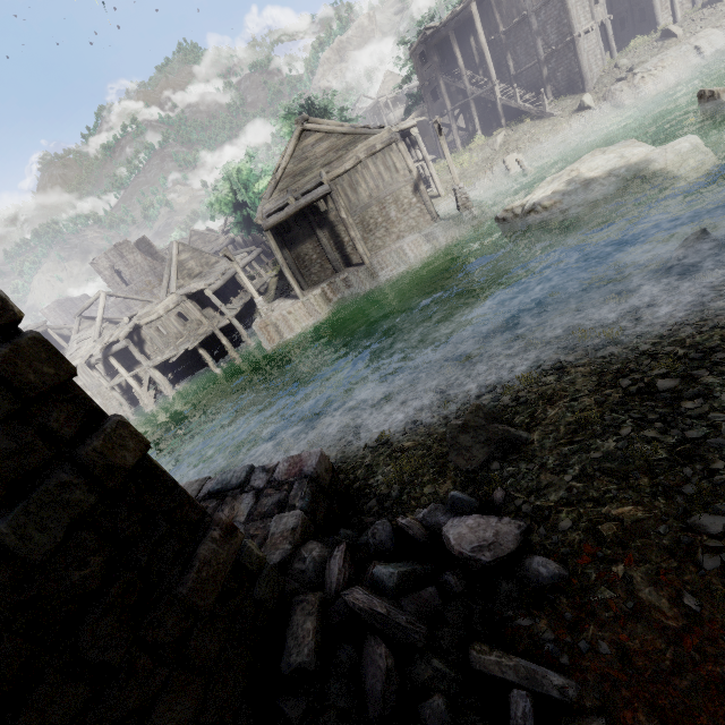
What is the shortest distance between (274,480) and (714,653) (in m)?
5.14

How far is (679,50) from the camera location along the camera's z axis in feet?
73.7

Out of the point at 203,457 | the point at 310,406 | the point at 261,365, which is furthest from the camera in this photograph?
the point at 261,365

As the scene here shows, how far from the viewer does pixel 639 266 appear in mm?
9305

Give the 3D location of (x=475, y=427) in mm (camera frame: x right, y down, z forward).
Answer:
(1817, 1050, 5844)

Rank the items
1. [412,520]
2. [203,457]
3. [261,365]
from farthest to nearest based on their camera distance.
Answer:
[261,365]
[203,457]
[412,520]

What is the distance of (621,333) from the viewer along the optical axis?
688cm

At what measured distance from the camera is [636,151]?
13398 mm

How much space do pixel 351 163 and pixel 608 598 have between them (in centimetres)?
2361

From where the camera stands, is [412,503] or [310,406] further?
[310,406]

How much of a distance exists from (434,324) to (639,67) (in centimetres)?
2498

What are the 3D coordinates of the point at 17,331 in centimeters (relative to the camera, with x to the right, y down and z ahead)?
(-233, -21, 245)

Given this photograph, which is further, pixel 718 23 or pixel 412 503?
pixel 718 23

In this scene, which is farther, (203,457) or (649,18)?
(649,18)

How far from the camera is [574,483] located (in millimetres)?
4285

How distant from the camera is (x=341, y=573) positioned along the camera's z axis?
4035 mm

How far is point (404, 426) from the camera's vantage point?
7.98 meters

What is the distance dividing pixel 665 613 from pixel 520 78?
3661 centimetres

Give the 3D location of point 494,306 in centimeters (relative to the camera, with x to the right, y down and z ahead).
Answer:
(437, -186, 1199)

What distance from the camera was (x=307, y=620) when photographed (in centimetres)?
345

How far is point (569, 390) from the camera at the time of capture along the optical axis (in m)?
6.06

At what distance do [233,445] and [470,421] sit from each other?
10314mm

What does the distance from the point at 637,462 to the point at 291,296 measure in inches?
932
